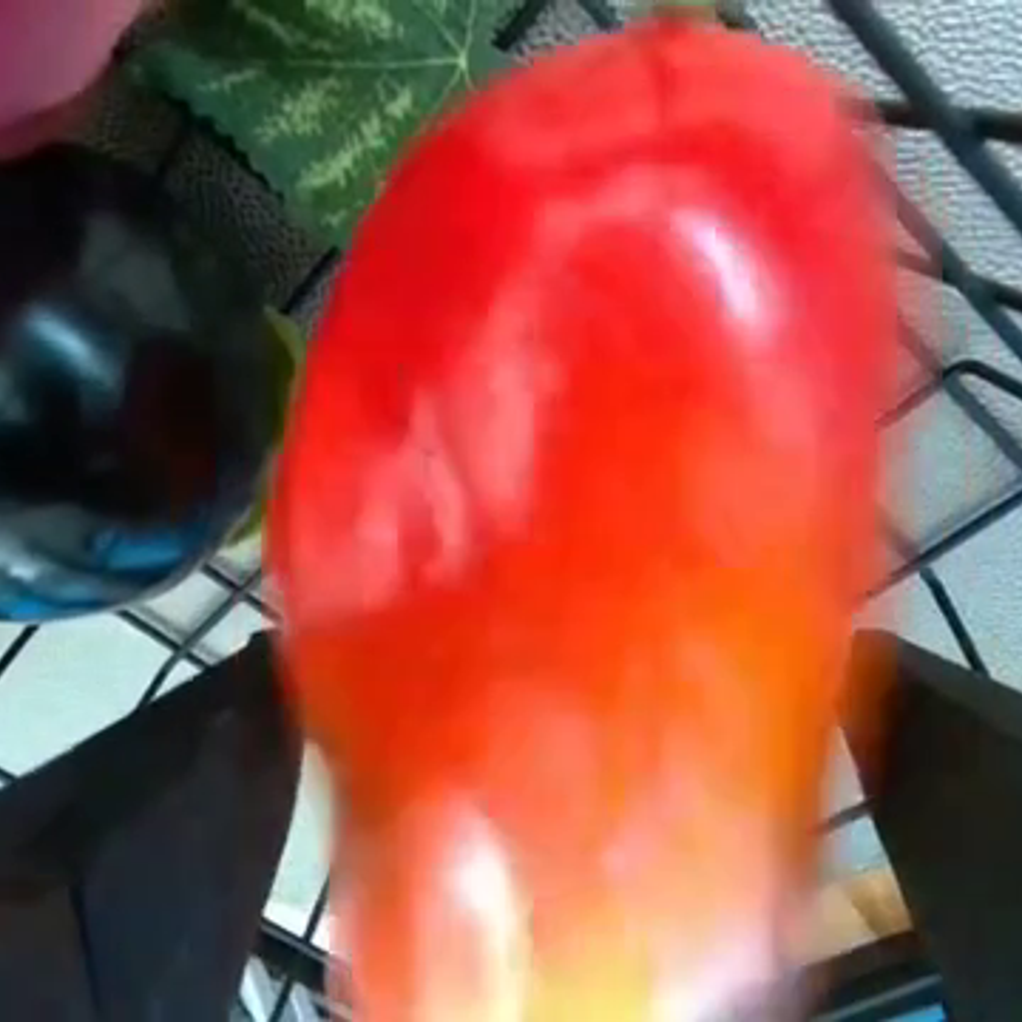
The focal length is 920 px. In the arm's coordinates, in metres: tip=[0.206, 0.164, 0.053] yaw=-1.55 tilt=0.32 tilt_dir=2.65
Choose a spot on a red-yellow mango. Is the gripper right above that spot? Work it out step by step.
Red-yellow mango: pixel (572, 540)
Going straight down, the gripper lands at: (571, 664)
Offset right in the picture ≈ 0.000 m
Offset up in the picture ≈ 0.029 m
Picture right, in the arm's axes = (cos(yaw), sin(yaw)) = (cos(-1.55), sin(-1.55)) = (0.021, -1.000)
Picture up, in the arm's axes = (-sin(yaw), cos(yaw)) = (1.000, 0.021)
Move = offset right × picture right + offset up × picture up = 0.000 × (0.021, -1.000) + 0.029 × (1.000, 0.021) = (0.029, 0.001) m
Goal = tip + move = (0.206, 0.164) + (0.029, 0.001) = (0.235, 0.165) m
Length of the move = √(0.029² + 0.001²) = 0.029 m
Lined up (within 0.02 m)? 0.029 ≥ 0.02, so no
